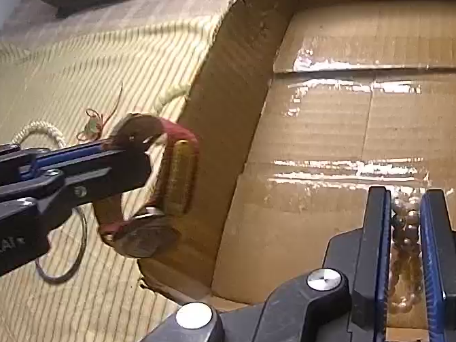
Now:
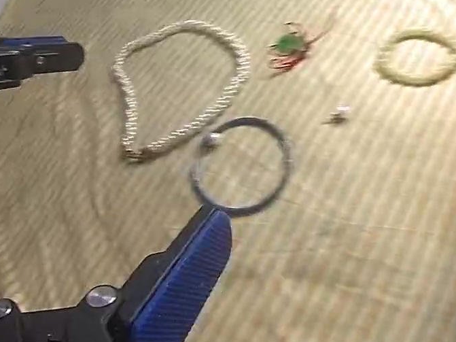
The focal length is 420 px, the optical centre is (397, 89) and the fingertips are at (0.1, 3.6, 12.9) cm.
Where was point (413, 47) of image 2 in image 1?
[176, 105]
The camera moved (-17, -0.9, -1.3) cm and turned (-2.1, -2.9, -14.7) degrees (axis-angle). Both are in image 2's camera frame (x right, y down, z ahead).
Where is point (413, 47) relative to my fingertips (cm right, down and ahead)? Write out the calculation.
In image 1: (176, 105)
Lens distortion: too large to triangulate
Estimated depth ≈ 32.4 cm
Right of the camera = (x − centre x) × depth / focal length = (413 − 397) × 32.4 / 420 = 1.2 cm
Down from the camera = (y − centre y) × depth / focal length = (47 − 89) × 32.4 / 420 = -3.2 cm
Offset = (right, down, depth) − fingertips = (1.2, -3.2, 32.4) − (0.1, 3.6, 12.9) = (1.1, -6.8, 19.5) cm
Between the fingers? no
